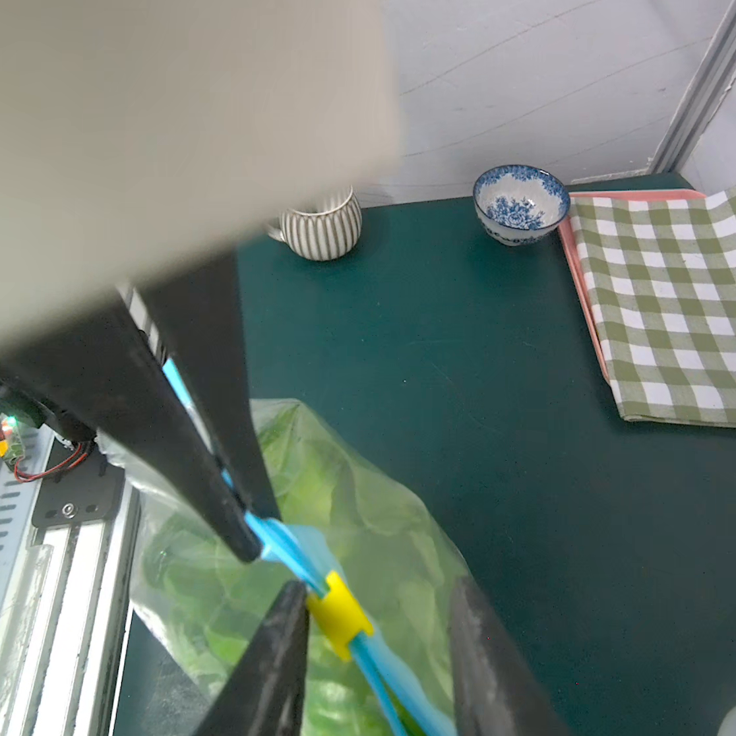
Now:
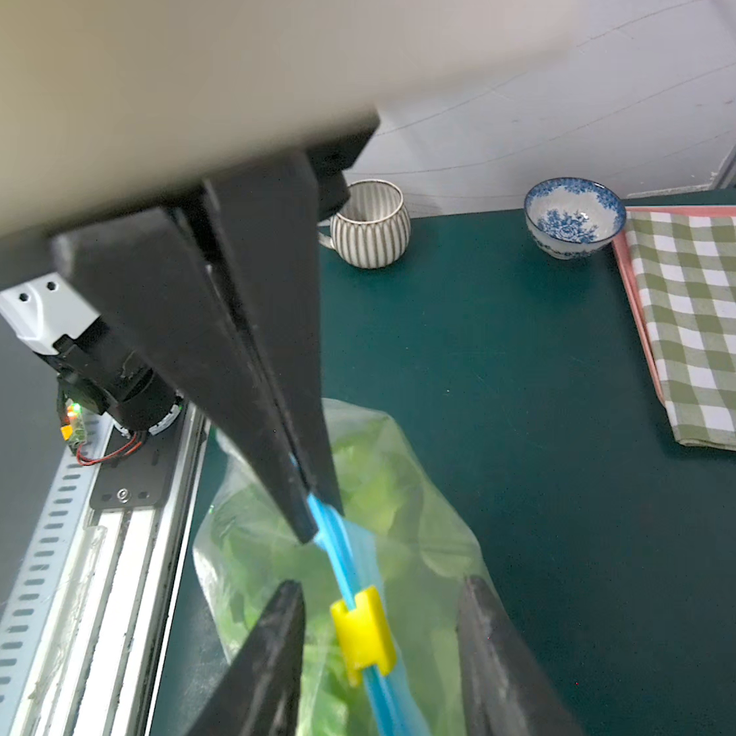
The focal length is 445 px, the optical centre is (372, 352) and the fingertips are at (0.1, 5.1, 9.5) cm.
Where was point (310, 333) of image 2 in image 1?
[237, 352]
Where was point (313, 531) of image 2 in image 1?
[258, 547]
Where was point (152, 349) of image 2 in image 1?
[60, 386]
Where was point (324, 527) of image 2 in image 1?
[269, 539]
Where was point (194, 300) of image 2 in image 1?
[102, 333]
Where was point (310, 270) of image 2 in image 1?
[232, 288]
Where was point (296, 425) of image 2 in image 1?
[225, 446]
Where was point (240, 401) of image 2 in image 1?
[162, 430]
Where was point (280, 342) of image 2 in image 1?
[204, 364]
